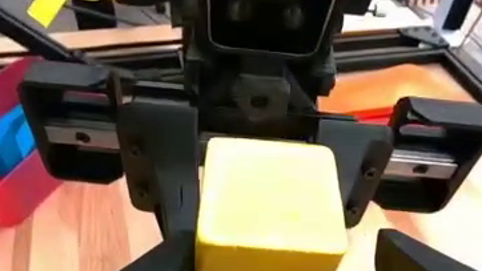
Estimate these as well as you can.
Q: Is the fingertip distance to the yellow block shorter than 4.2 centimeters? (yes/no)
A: Yes
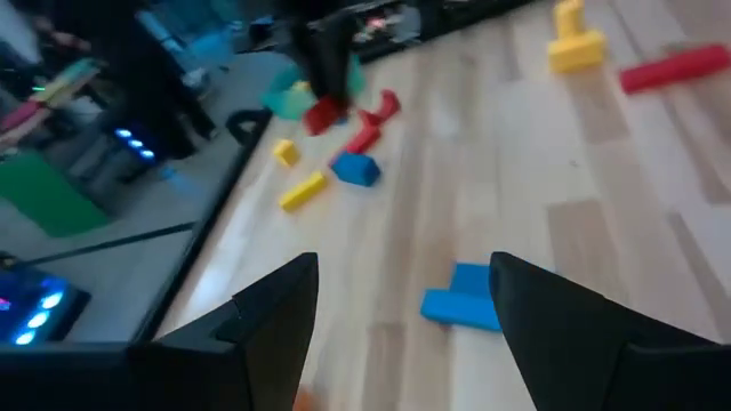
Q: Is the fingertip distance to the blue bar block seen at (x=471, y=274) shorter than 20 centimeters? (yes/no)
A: No
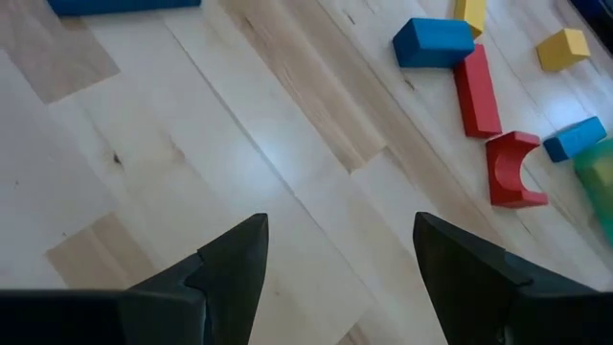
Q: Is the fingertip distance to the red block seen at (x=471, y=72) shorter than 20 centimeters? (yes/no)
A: No
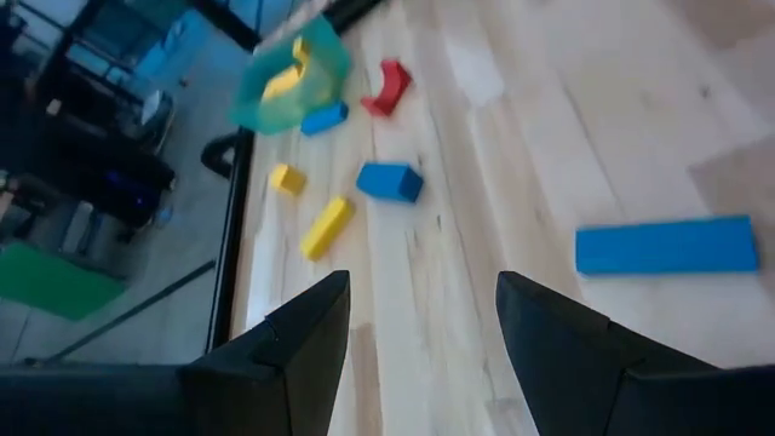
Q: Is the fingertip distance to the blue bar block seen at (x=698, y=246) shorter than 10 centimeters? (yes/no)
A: No
